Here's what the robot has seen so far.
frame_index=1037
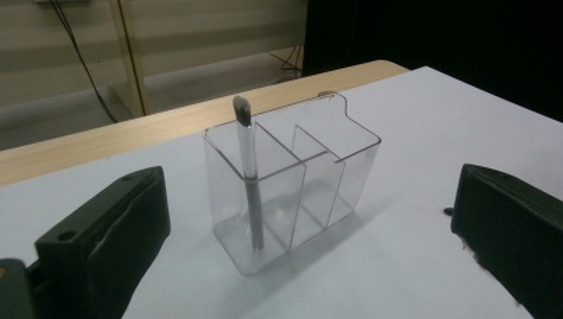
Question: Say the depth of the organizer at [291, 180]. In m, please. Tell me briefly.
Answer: 0.19 meters.

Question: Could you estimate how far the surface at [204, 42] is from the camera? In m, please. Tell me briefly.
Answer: Roughly 1.48 meters.

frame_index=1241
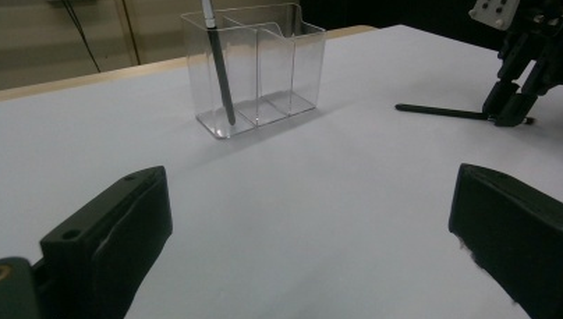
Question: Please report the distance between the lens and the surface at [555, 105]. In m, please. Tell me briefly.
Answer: That's 0.38 meters.

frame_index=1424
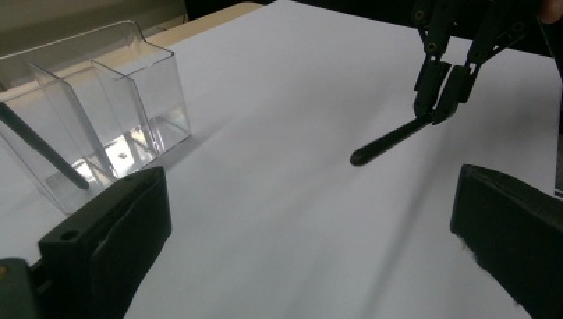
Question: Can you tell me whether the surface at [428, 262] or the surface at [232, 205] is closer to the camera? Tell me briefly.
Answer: The closer one is the surface at [428, 262].

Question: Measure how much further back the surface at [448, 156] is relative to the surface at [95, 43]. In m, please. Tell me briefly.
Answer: Looks like 0.04 meters.

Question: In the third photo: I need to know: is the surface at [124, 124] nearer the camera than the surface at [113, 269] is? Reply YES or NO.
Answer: NO

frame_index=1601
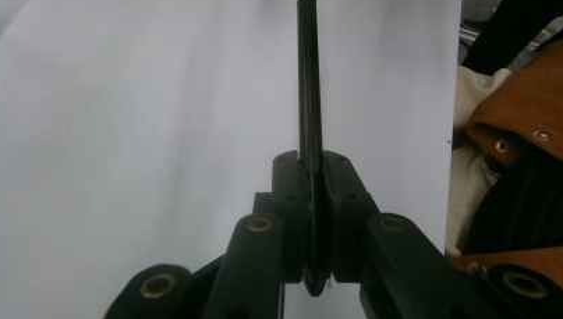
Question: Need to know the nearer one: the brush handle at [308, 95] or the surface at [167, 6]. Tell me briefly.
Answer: the brush handle at [308, 95]

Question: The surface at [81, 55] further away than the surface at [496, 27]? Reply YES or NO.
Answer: NO

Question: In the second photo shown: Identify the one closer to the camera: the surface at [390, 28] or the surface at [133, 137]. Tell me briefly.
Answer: The surface at [133, 137] sits closer.

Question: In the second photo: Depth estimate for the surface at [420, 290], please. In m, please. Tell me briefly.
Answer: Approximately 0.18 meters.

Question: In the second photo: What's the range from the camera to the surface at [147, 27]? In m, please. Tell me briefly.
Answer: About 1.35 meters.

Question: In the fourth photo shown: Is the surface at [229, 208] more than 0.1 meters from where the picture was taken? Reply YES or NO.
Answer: YES

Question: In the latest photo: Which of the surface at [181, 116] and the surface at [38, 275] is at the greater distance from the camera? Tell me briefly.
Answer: I think the surface at [181, 116].

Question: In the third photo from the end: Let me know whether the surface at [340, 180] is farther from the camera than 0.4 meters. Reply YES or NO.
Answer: NO

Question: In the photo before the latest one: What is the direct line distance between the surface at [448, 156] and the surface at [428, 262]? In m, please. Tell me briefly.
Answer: Around 0.12 meters, point to point.

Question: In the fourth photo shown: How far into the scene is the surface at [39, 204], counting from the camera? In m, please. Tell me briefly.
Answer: It's about 0.15 meters away.

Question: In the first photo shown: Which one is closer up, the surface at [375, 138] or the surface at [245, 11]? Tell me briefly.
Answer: It's the surface at [375, 138].

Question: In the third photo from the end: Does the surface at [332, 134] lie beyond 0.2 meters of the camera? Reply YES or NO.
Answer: YES

